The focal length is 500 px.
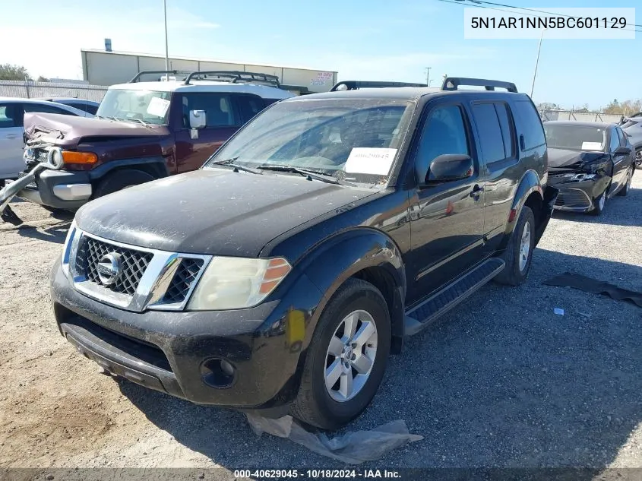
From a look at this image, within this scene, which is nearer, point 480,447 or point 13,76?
point 480,447

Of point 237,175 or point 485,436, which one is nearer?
point 485,436

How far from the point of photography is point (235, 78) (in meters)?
8.73

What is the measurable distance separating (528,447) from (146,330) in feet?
7.06

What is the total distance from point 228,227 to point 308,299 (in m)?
0.55

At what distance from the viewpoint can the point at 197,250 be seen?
2389mm

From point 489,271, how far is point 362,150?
1831mm

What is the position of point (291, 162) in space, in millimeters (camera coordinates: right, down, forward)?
(-211, -553, 3600)

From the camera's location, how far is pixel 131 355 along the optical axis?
2.50 m

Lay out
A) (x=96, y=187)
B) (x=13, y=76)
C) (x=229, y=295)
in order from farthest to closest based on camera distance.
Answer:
(x=13, y=76) > (x=96, y=187) > (x=229, y=295)

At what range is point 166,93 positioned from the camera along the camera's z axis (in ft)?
23.1

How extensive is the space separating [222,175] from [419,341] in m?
2.01

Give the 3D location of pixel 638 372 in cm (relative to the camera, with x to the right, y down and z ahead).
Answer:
(229, 95, 364)

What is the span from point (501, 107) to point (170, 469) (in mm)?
4124

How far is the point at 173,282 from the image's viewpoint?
7.86 feet

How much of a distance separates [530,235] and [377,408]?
3256 mm

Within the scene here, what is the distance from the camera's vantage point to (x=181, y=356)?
2299 mm

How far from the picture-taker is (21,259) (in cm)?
559

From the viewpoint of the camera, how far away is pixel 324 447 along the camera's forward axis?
8.93 ft

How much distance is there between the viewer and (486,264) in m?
4.59

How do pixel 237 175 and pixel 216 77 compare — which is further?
pixel 216 77

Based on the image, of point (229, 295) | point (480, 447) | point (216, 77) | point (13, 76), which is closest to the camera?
point (229, 295)

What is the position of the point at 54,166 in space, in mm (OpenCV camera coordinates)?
(-3176, -878, 6012)
